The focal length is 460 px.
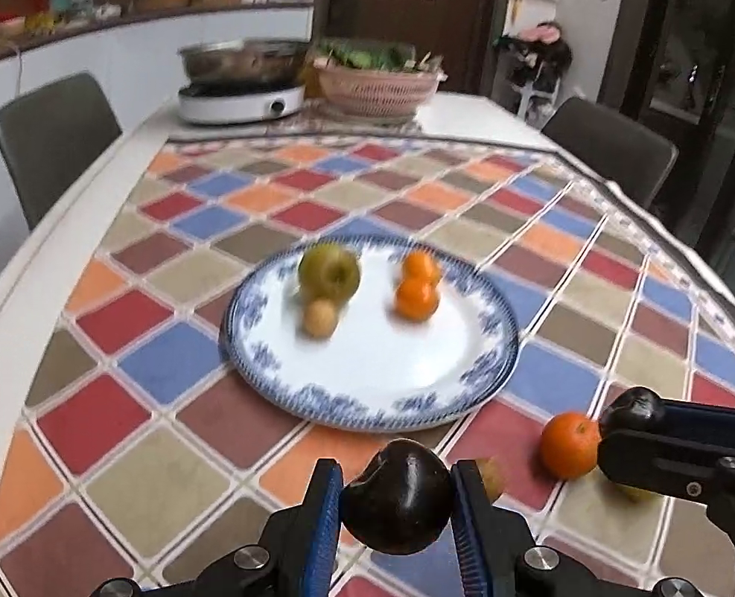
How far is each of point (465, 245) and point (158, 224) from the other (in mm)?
333

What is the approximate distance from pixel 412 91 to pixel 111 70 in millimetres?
1581

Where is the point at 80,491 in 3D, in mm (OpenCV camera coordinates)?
(-172, 106, 214)

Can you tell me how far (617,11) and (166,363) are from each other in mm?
2161

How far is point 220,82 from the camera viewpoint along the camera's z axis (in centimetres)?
74.4

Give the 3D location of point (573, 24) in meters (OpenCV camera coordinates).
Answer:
(0.986, -1.421, 1.837)

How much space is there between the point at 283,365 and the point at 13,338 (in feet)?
0.83

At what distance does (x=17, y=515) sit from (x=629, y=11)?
2274mm

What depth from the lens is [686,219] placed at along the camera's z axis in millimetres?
1454

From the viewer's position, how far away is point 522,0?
6.344ft

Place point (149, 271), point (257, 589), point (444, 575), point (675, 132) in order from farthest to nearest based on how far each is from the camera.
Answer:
point (675, 132) → point (149, 271) → point (444, 575) → point (257, 589)

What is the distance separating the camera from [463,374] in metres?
0.30

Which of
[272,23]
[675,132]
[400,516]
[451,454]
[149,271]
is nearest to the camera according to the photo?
[400,516]

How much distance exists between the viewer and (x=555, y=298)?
404mm

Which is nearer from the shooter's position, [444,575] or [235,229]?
[444,575]

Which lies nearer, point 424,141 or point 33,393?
point 33,393

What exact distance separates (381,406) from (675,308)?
362 mm

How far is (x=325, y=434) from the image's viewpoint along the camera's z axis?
26.6 centimetres

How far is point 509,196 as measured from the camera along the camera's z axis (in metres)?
0.59

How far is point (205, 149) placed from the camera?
0.68 metres

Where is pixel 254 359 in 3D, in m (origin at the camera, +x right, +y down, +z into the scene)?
(-0.075, 0.039, 0.296)

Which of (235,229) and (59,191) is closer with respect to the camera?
(235,229)

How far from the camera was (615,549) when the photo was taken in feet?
0.67
